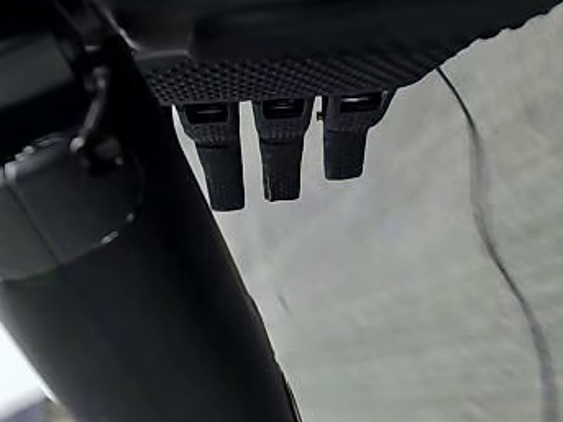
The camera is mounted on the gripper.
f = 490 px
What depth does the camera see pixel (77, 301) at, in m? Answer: 0.059 m
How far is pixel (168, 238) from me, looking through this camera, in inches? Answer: 2.5 in
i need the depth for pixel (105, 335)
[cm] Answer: 6.2 cm
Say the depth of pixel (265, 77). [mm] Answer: 78 mm
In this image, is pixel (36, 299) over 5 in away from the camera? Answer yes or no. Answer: no
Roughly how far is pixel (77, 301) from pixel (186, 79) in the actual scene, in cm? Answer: 3.7 cm
